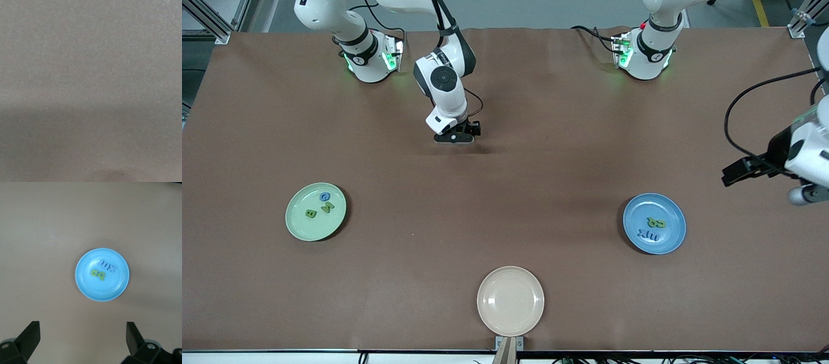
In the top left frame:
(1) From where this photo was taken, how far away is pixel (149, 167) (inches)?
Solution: 5.6 in
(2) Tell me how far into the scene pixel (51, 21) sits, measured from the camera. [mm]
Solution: 140 mm
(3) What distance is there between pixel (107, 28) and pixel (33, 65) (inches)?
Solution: 1.3 in
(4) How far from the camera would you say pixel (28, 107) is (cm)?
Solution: 14.4 cm
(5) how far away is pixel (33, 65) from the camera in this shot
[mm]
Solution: 142 mm
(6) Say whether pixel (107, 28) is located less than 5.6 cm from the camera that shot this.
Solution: no
